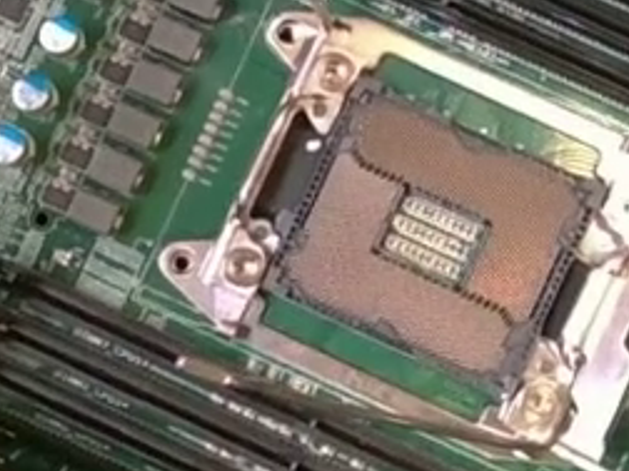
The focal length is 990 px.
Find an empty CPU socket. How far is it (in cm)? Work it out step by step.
Location: (425, 218)
Endpoints: (314, 182), (555, 291)
Size in pixels = sqrt((555 - 314)^2 + (291 - 182)^2) = 265 px
True size ≈ 5.7 cm
Depth = focal length * true size / size in pixels = 990 * 5.7 / 265 = 21.3 cm
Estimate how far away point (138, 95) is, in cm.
21.6
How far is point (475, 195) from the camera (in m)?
0.214
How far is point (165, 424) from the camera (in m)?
0.216
